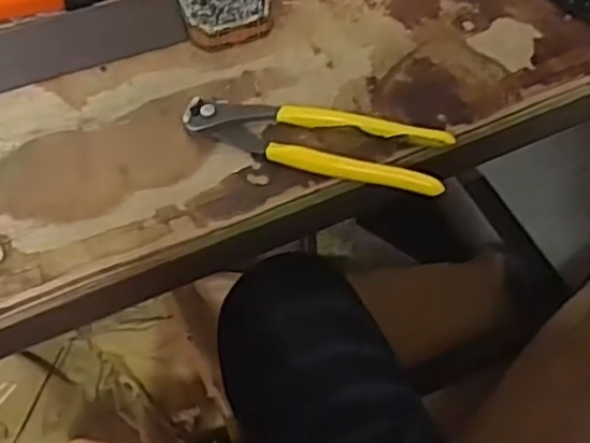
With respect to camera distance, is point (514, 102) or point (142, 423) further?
point (142, 423)

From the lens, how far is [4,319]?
0.407 meters

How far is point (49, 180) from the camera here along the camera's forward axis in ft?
1.468

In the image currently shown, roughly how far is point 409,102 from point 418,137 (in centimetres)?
3.9

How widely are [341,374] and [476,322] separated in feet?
2.249

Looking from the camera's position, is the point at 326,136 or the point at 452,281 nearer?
the point at 326,136

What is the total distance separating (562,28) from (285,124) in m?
0.205

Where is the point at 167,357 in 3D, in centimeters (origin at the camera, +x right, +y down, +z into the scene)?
(-18.4, 19.6, 103.3)

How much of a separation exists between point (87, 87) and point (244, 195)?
14.3cm

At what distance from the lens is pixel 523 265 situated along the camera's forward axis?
99.7 centimetres

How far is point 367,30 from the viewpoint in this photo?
19.91 inches

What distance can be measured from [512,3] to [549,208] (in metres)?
0.472

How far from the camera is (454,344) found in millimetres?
1128

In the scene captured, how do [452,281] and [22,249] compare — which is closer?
[22,249]

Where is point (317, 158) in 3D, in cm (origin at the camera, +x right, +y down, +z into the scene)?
(1.3, -3.8, 43.5)

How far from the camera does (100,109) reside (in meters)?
0.477

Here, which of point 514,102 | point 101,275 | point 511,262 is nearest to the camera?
point 101,275

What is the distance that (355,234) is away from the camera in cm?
120.0

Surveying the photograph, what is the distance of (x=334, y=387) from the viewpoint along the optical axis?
44.4cm

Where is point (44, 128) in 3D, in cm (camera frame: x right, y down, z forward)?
(-16.5, -6.1, 47.0)

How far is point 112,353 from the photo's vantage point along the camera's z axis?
1.053 metres

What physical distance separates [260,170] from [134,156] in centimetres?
8.2

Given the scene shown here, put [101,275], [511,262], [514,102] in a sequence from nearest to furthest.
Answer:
[101,275] → [514,102] → [511,262]
